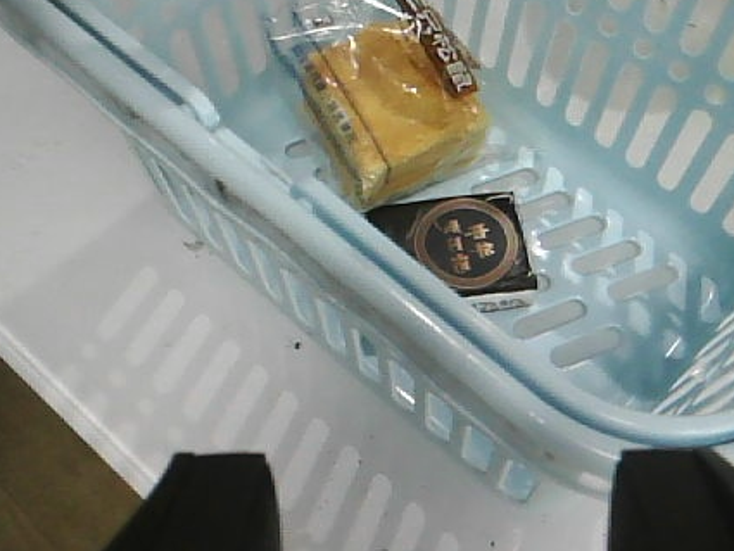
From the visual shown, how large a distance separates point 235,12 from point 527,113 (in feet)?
0.52

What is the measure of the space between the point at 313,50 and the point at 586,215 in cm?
16.0

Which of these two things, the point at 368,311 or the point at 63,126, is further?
the point at 63,126

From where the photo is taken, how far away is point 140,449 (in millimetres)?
384

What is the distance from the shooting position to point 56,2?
0.846 ft

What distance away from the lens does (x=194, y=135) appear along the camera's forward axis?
23.3 cm

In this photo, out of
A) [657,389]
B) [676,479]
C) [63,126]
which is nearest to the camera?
[676,479]

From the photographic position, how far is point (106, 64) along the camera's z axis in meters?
0.24

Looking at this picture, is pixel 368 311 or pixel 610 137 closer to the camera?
pixel 368 311

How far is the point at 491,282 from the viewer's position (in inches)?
15.04

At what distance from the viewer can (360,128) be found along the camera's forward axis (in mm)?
398

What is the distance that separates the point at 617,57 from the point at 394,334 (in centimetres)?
23.2

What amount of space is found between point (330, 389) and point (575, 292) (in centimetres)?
12.7

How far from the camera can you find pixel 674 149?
0.39 m

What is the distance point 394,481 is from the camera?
0.38 m

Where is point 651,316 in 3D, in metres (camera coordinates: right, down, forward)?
(0.138, 0.020, 0.403)

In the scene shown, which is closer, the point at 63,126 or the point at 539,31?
the point at 539,31

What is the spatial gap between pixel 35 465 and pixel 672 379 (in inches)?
41.95

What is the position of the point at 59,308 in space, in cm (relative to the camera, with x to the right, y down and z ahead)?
(-14.5, 1.6, 41.6)

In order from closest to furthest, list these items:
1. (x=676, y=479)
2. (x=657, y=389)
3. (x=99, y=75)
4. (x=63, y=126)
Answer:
(x=676, y=479) → (x=99, y=75) → (x=657, y=389) → (x=63, y=126)

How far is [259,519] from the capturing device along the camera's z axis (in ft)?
0.34

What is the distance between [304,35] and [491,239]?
0.15m

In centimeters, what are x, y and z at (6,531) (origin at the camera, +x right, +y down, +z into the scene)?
(-48.7, 34.7, 119.4)
